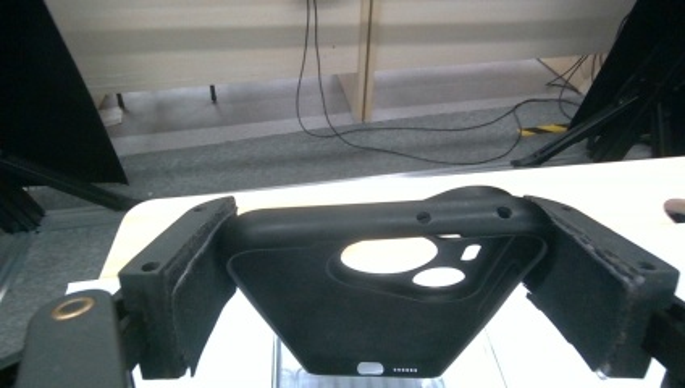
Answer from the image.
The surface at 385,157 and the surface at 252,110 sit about 0.7 meters from each other.
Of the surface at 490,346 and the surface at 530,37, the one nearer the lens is the surface at 490,346.
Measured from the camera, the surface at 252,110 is 1.7 meters away.
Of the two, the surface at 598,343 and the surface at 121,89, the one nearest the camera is the surface at 598,343.
